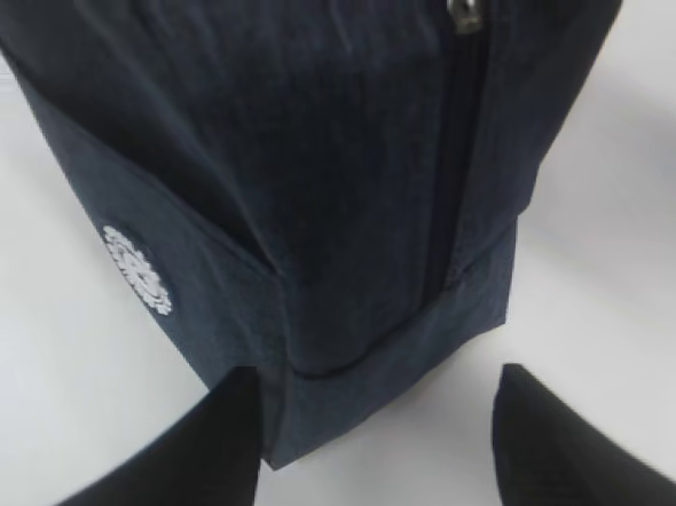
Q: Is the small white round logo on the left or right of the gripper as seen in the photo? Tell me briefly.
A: Easy: left.
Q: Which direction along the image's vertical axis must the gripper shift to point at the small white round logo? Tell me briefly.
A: Up in the wrist-cam view.
